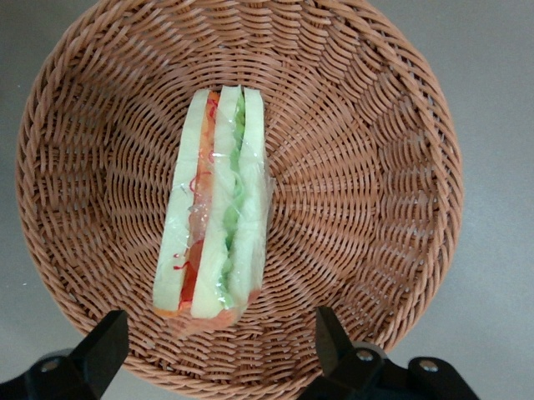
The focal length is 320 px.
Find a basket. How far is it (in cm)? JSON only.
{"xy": [376, 167], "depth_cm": 23.6}
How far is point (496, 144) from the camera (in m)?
0.241
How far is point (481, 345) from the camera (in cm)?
27.1
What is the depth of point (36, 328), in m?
0.301
